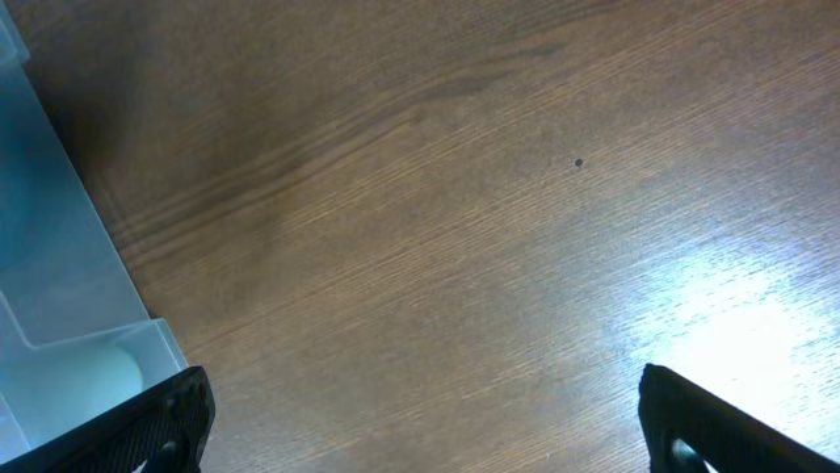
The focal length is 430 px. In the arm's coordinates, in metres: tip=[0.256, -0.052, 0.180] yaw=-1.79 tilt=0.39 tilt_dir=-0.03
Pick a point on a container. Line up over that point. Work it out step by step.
Container: at (88, 352)
Where the gripper would land: (440, 275)
Error right in the image ~ -0.211 m
Error up in the image ~ -0.045 m
Image right, in the arm's axes = (cos(yaw), sin(yaw)) = (cos(-1.79), sin(-1.79)) = (-0.217, -0.976)
Image up, in the arm's axes = (-sin(yaw), cos(yaw)) = (0.976, -0.217)
Move = error right * image right + error up * image up = -0.211 * (-0.217, -0.976) + (-0.045) * (0.976, -0.217) = (0.002, 0.216) m
New position = tip + move = (0.256, -0.052) + (0.002, 0.216) = (0.258, 0.164) m
Length of the move = sqrt(0.002**2 + 0.216**2) = 0.216 m
Lined up to begin with (within 0.02 m)? 0.216 >= 0.02, so no
